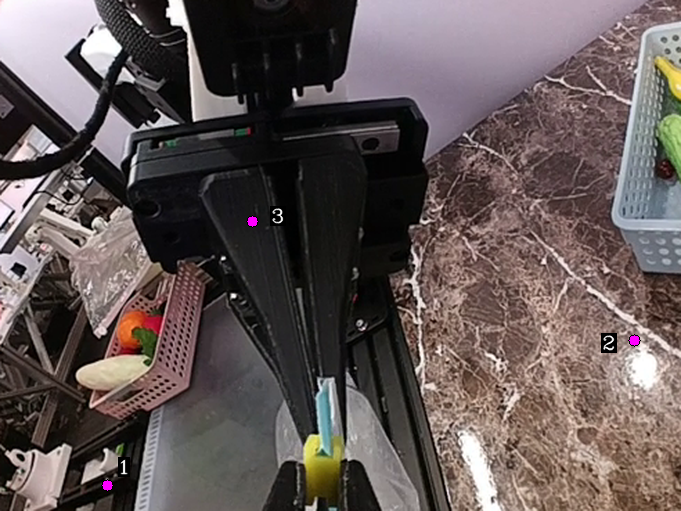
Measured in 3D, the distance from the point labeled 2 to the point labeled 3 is 35.8 cm.
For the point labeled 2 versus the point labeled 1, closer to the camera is the point labeled 2.
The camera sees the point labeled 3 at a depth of 12.4 cm.
